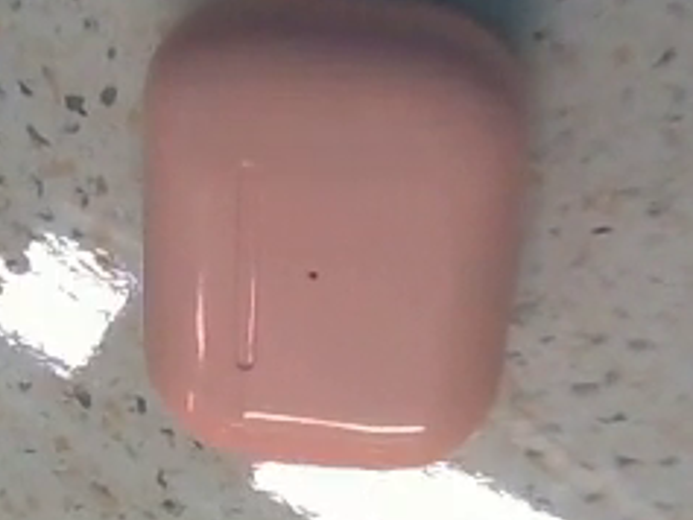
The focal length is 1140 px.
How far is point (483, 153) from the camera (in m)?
0.13
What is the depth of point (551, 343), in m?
0.15
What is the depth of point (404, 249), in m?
0.13
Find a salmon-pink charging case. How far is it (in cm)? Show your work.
Location: (331, 165)
Edges: (144, 227), (519, 227)
Apparent size = 519 - 144 = 375 px
Real size ≈ 4.3 cm
Distance = focal length × real size / apparent size = 1140 × 4.3 / 375 = 13.1 cm
